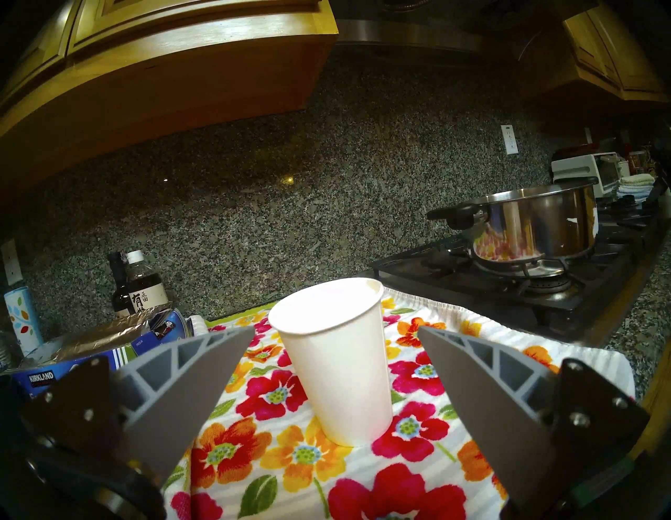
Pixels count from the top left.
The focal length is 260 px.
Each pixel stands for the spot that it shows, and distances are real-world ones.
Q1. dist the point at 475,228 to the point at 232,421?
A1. 38.1 cm

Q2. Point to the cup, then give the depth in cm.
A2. 338,363, 15.0 cm

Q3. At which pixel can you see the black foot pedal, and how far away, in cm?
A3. No black foot pedal visible

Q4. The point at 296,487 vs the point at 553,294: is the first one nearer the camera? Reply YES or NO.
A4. YES

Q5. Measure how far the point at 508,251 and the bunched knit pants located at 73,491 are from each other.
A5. Not visible

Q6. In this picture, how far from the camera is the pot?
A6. 27.3 cm

